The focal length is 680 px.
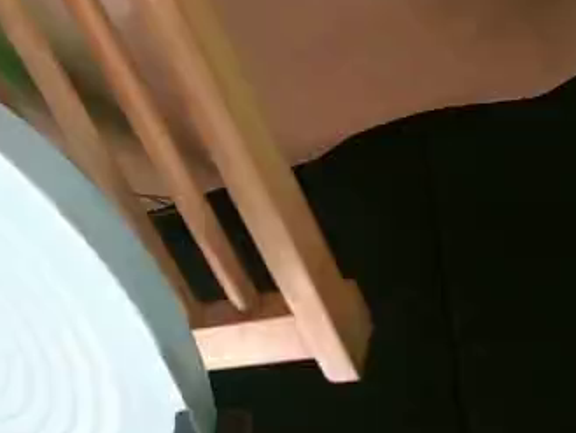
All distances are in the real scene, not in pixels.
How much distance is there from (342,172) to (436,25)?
23.8cm

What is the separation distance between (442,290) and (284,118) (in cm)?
22.2

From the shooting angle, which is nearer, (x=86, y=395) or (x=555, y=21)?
(x=86, y=395)

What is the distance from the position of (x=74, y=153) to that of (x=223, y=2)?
0.31 meters

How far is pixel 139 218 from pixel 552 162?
0.50 m

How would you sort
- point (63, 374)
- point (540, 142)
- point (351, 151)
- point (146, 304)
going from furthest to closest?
point (351, 151), point (540, 142), point (63, 374), point (146, 304)

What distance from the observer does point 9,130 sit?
0.409 feet

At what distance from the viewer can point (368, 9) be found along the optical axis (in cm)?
50.0

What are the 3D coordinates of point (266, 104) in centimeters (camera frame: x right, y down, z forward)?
(-2.0, -10.4, 62.6)

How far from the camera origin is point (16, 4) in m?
0.19

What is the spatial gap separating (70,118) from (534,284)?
50.4 cm

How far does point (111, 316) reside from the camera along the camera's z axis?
15.5 cm

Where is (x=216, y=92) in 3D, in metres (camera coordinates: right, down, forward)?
(-0.018, -0.031, 0.166)

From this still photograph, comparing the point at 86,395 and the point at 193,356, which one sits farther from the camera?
the point at 86,395

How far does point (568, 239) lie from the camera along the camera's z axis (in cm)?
60.1

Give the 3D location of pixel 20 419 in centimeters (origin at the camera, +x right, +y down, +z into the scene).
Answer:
(-7.8, 5.9, 19.5)

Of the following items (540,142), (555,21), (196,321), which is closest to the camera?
(196,321)

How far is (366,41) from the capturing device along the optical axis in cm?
54.1

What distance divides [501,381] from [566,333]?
0.07 meters

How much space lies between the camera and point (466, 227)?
2.140 feet

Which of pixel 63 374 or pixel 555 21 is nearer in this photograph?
pixel 63 374

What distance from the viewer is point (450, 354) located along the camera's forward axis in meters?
0.64

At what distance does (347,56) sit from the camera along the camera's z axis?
561 mm
